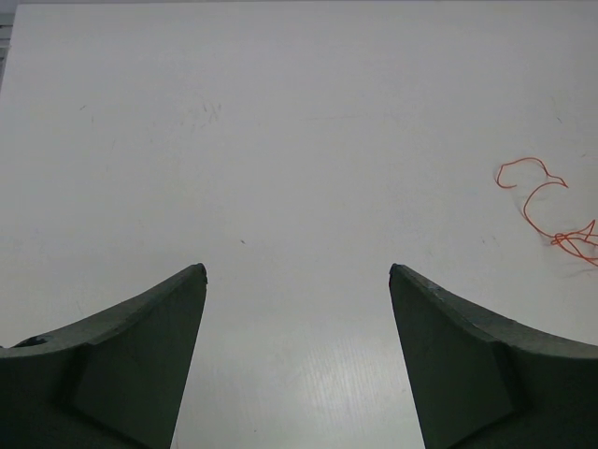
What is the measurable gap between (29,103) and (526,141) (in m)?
0.698

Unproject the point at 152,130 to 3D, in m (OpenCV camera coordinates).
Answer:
(-0.194, -0.130, 0.477)

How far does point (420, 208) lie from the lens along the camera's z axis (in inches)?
18.64

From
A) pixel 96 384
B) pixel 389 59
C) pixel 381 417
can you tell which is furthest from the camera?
pixel 389 59

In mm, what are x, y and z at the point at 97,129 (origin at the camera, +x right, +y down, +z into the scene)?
(-263, -130, 468)

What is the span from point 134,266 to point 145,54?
12.75 inches

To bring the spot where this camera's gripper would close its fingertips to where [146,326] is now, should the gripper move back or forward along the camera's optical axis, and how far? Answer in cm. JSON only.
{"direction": "back", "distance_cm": 5.6}

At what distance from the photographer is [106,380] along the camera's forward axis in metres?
0.075

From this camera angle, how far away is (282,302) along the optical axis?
0.403 m

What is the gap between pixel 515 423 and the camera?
0.065 m

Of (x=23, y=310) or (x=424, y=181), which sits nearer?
(x=23, y=310)

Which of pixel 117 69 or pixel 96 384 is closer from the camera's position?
pixel 96 384

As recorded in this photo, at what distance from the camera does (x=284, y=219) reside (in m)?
0.445

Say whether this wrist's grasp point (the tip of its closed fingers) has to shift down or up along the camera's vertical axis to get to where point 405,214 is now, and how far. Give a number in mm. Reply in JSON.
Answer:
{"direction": "up", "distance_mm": 37}

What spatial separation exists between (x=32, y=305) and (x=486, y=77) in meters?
0.700

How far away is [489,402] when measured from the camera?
0.072 metres

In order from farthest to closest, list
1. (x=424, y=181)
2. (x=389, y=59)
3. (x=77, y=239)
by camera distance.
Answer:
(x=389, y=59)
(x=424, y=181)
(x=77, y=239)

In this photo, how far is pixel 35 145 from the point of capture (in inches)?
17.69

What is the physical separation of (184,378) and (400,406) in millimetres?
315

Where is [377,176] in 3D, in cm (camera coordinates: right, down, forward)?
(10.0, -7.2, 48.6)

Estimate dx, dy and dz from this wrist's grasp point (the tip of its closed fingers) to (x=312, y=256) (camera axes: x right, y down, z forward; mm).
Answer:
(14, 14, 279)

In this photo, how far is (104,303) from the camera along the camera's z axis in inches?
15.04

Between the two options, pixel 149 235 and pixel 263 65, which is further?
pixel 263 65

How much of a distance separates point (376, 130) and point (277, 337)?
314mm

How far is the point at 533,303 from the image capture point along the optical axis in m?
0.438

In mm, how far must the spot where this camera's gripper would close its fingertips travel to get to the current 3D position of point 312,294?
267

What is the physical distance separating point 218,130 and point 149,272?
207 millimetres
